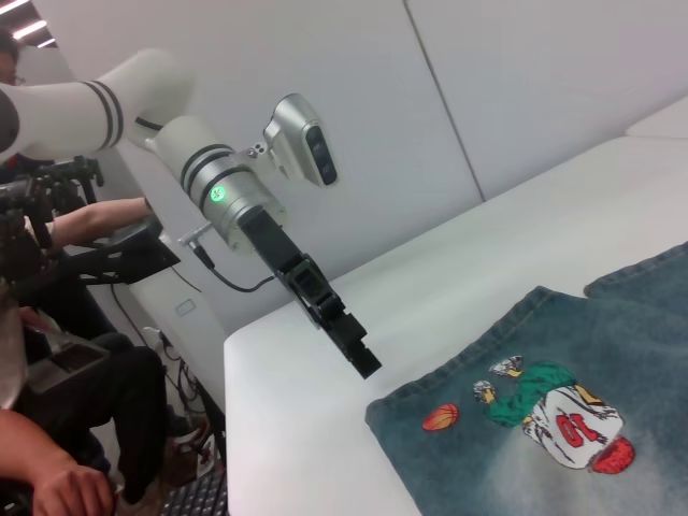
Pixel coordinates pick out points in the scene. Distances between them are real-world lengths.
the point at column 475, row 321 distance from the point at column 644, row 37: 52.2 cm
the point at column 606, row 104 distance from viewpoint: 87.4 cm
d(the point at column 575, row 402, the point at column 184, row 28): 59.1 cm
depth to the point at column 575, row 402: 40.4 cm
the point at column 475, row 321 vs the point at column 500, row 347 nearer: the point at column 500, row 347
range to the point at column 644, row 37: 85.4 cm
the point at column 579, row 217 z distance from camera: 68.1 cm
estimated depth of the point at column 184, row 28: 74.7 cm
